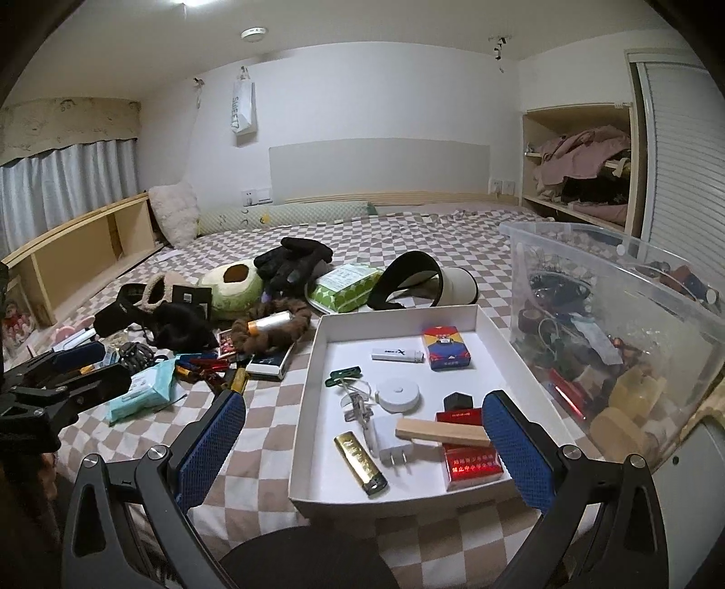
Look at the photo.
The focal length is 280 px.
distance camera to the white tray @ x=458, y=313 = 18.0 in
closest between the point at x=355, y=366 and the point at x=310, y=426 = the point at x=310, y=426
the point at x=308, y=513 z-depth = 7.8 in
